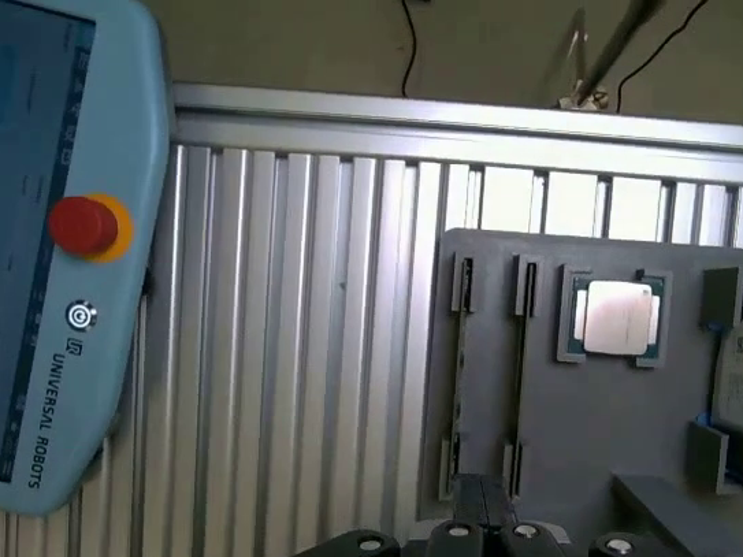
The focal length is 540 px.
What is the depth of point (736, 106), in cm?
116.2
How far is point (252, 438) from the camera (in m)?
0.337
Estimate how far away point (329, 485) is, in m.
0.340
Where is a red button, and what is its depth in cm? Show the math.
Pixel: (84, 226)
Edges: (82, 197), (82, 255)
Span in the image = 255 - 197 = 58 px
True span ≈ 2.9 cm
Distance from the camera = focal length * true span / span in the image = 540 * 2.9 / 58 = 27.0 cm
